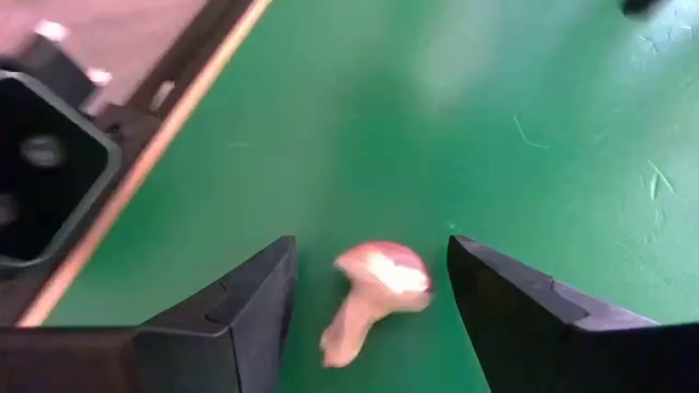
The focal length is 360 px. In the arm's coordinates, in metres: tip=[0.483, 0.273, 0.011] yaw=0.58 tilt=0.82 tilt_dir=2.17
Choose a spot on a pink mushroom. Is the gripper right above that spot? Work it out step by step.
Pink mushroom: at (376, 286)
Spot straight below the gripper: (381, 257)
Offset right in the image ≈ -0.003 m
Offset up in the image ≈ -0.011 m
Image right, in the arm's axes = (cos(yaw), sin(yaw)) = (cos(0.58), sin(0.58)) = (0.836, 0.548)
Image up, in the arm's axes = (-sin(yaw), cos(yaw)) = (-0.548, 0.836)
Move = offset right × image right + offset up × image up = -0.003 × (0.836, 0.548) + (-0.011) × (-0.548, 0.836) = (0.004, -0.011) m
Goal = tip + move = (0.483, 0.273) + (0.004, -0.011) = (0.487, 0.262) m
Length of the move = √(0.004² + (-0.011)²) = 0.012 m
Lined up (within 0.02 m)? 0.012 < 0.02, so yes
